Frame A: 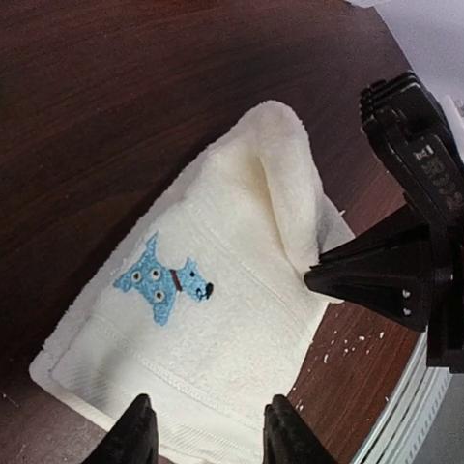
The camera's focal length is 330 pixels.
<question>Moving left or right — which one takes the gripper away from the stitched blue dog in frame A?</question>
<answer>right</answer>
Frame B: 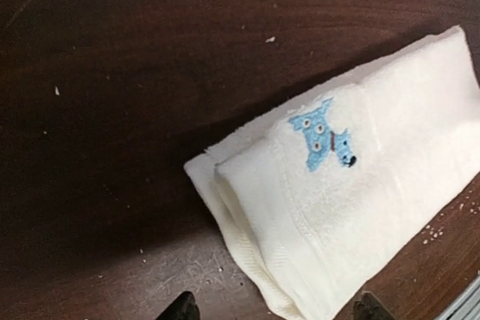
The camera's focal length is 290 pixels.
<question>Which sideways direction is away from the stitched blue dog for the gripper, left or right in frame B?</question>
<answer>left</answer>
